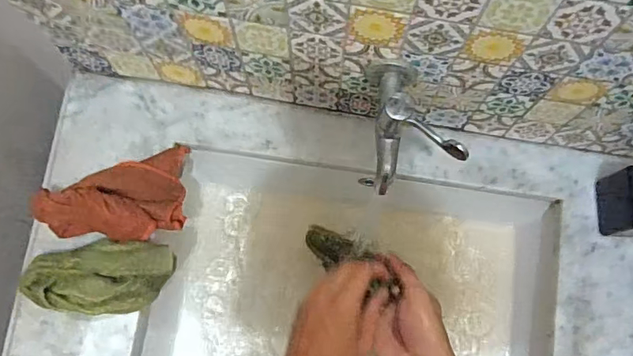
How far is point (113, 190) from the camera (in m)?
0.482
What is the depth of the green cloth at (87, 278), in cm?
50.4
